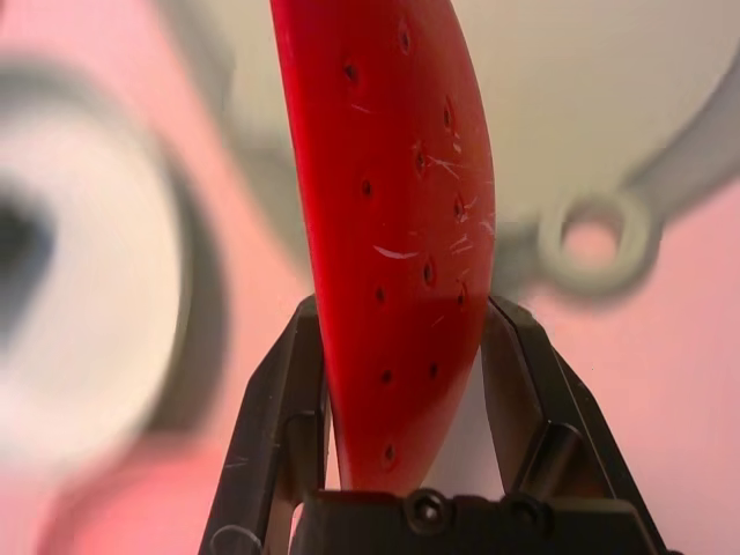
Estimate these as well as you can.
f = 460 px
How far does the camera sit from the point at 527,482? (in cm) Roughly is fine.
9

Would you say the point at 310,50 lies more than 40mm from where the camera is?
yes

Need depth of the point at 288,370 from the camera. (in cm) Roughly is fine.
9

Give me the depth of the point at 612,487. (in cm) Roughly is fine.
7

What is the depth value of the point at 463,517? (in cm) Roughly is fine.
6

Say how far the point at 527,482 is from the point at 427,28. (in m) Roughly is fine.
0.09

